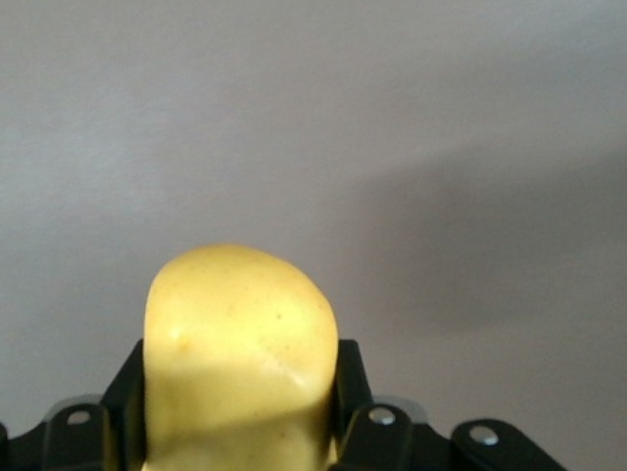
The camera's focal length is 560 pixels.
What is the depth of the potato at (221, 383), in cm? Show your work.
Physical size: about 4.6 cm
Edge pixels: (144, 381), (333, 387)
Size in pixels = sqrt((333 - 144)^2 + (387 - 381)^2) = 189 px
Depth = focal length * physical size / size in pixels = 560 * 4.6 / 189 = 13.6 cm
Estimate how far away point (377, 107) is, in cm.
29.7
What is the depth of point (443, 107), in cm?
29.2
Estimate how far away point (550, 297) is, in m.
0.295
